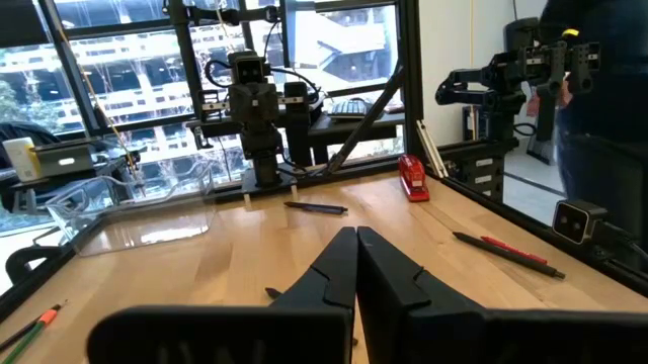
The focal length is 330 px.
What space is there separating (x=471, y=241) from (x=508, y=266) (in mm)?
64

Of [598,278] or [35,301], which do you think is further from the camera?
[35,301]

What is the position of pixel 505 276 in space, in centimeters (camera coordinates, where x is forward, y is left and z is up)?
(37.6, -20.7, -10.5)

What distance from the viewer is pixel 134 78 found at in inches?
96.38

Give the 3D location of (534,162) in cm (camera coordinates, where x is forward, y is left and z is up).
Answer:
(300.6, -191.5, 21.3)

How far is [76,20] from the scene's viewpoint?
2271 mm

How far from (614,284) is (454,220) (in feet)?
0.689

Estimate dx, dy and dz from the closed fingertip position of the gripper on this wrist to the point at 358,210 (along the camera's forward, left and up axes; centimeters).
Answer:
(49.6, -4.9, -2.8)

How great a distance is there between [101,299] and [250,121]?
0.337 meters

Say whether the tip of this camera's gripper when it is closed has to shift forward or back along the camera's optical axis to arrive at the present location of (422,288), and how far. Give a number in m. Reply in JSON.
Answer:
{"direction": "back", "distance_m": 0.047}

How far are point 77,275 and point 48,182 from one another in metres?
1.673

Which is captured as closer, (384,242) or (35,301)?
(384,242)

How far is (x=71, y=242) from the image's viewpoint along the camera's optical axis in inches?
22.97

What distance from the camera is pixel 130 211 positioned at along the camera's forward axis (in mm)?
618

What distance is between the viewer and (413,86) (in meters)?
0.735

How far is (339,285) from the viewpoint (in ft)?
0.211

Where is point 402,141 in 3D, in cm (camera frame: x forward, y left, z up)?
(90.2, -20.8, 12.2)

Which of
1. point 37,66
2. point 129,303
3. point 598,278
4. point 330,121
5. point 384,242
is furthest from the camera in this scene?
point 37,66

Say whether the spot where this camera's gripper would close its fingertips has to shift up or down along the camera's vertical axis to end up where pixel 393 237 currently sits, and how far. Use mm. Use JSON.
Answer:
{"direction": "down", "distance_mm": 59}

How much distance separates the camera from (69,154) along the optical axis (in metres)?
1.789

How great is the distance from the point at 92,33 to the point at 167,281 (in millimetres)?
2652

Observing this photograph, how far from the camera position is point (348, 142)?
0.765 m

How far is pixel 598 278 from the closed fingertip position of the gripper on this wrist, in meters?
0.384

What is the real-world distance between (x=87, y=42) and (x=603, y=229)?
118.64 inches

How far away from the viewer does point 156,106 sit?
2.535 meters

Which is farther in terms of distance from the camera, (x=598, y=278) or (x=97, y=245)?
(x=97, y=245)

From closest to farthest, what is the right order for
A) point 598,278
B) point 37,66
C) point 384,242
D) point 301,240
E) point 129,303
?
point 384,242 → point 598,278 → point 129,303 → point 301,240 → point 37,66
